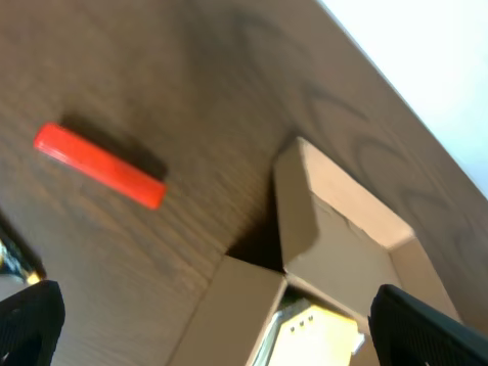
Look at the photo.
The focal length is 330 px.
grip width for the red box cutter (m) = 0.02
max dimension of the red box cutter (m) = 0.10
